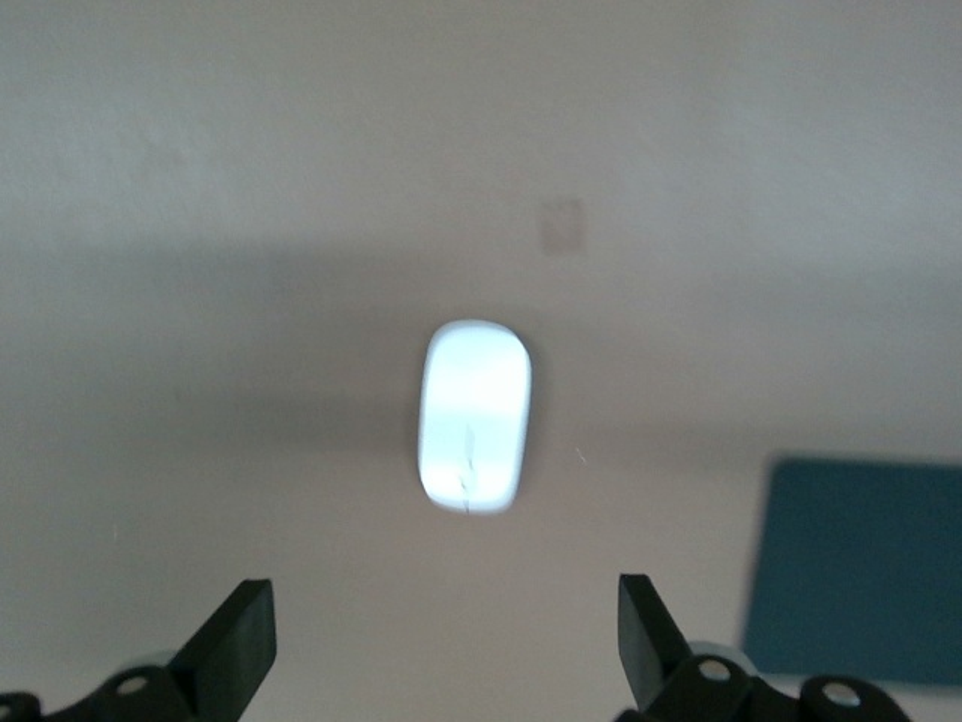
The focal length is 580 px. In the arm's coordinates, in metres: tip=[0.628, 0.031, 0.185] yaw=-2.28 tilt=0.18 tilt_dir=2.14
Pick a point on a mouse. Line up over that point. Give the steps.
Mouse: pixel (474, 417)
Spot straight below the gripper: (483, 394)
Offset right in the picture ≈ -0.005 m
Offset up in the picture ≈ -0.014 m
Picture right, in the arm's axes = (cos(yaw), sin(yaw)) = (cos(-2.28), sin(-2.28)) = (-0.651, -0.759)
Picture up, in the arm's axes = (-sin(yaw), cos(yaw)) = (0.759, -0.651)
Move = offset right × picture right + offset up × picture up = -0.005 × (-0.651, -0.759) + (-0.014) × (0.759, -0.651) = (-0.007, 0.013) m
Goal = tip + move = (0.628, 0.031) + (-0.007, 0.013) = (0.621, 0.044) m
Distance to move = √((-0.007)² + 0.013²) = 0.015 m
Lined up to begin with (within 0.02 m)? 0.015 < 0.02, so yes
